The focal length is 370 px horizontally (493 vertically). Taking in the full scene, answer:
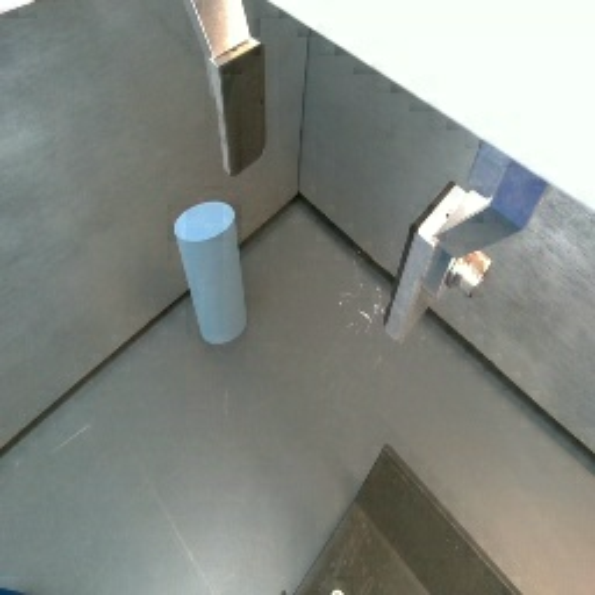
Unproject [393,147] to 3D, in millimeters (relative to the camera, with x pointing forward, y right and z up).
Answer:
(358, 102, 113)

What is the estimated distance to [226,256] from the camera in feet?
0.887

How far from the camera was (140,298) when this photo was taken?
12.86 inches

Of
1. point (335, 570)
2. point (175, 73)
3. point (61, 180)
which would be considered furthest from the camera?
point (175, 73)

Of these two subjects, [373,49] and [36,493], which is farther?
[36,493]

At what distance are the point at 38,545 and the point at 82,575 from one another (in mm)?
39

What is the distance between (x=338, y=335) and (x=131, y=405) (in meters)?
0.184

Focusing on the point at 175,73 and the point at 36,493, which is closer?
the point at 36,493

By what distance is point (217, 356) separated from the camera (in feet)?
1.062

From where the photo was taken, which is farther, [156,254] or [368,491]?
[156,254]

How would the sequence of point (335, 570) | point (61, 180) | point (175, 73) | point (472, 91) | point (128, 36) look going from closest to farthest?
point (472, 91) < point (335, 570) < point (61, 180) < point (128, 36) < point (175, 73)

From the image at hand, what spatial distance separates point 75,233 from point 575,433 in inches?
16.34

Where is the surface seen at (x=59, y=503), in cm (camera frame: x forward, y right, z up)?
(26.6, -17.1, -11.3)

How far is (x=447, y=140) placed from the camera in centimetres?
33.3

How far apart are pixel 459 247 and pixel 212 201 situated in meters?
0.294

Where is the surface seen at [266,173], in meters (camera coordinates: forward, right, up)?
(0.388, -0.026, 0.102)

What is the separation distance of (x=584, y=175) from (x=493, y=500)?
260 mm

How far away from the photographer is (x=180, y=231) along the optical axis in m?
0.255

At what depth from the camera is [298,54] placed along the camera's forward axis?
40.1 centimetres

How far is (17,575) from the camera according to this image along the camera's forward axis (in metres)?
0.245

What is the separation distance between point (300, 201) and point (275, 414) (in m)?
0.197

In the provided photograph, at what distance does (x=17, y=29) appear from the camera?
27.4 cm

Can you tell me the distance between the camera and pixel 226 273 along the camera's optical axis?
27.9 centimetres
